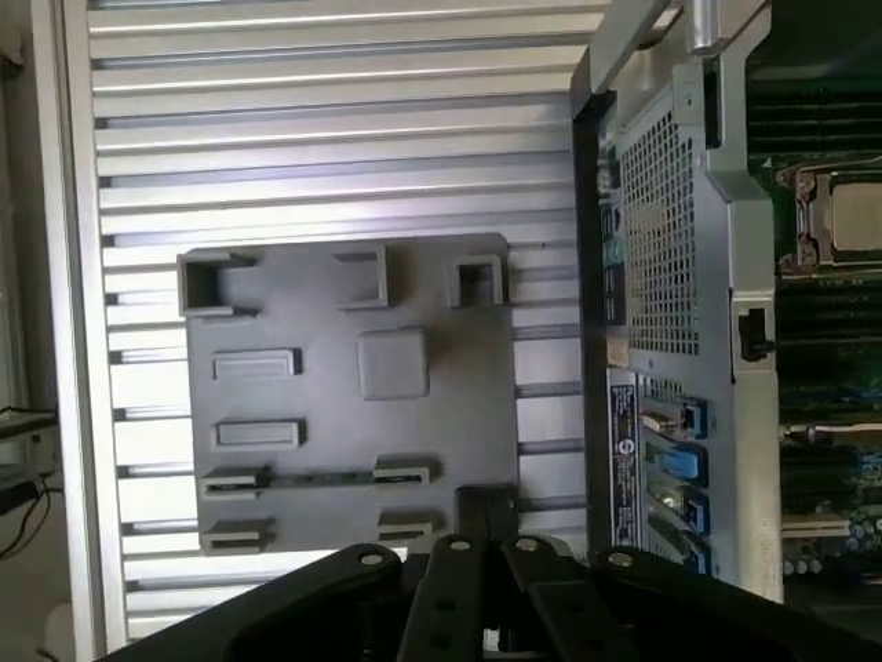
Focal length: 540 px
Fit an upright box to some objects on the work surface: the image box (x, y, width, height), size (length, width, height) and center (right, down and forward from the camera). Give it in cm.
gray plastic board: [179, 234, 339, 319], [21.6, 20.1, 14.5], [-5.9, 4.1, 29.8] cm

